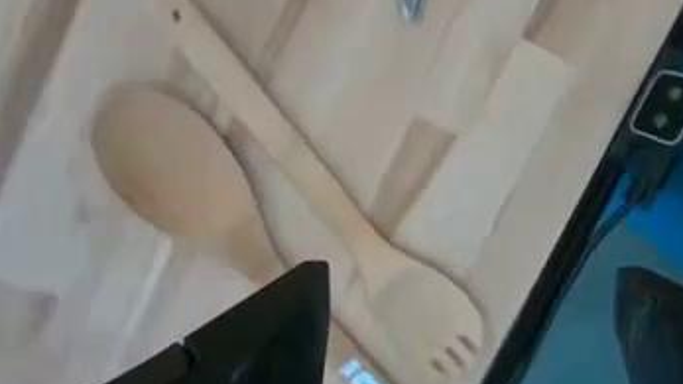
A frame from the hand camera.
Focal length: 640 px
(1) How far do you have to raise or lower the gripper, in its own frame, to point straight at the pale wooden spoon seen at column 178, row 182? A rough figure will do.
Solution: down by 6 cm
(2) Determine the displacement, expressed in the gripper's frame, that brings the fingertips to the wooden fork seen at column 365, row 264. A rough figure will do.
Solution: left by 4 cm, down by 12 cm, forward by 25 cm
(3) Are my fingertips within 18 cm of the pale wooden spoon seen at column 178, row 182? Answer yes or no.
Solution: no
